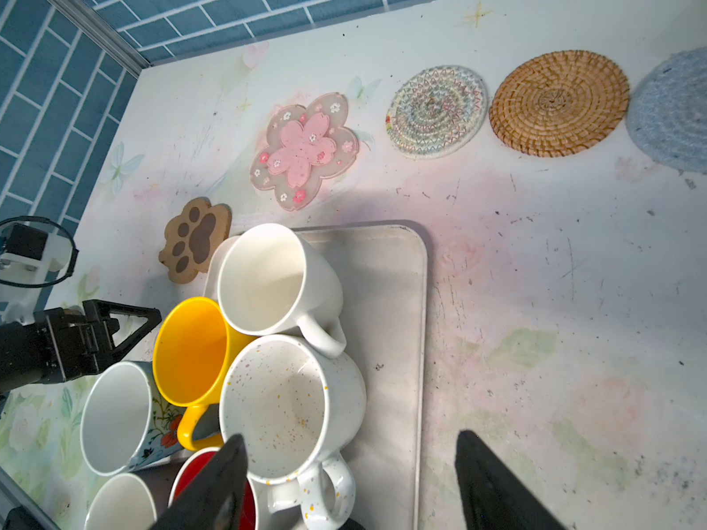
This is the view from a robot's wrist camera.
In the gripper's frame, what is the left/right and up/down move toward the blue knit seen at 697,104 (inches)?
Right: 11.0 inches, then up: 3.8 inches
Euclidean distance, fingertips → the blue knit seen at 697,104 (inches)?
Roughly 14.1 inches
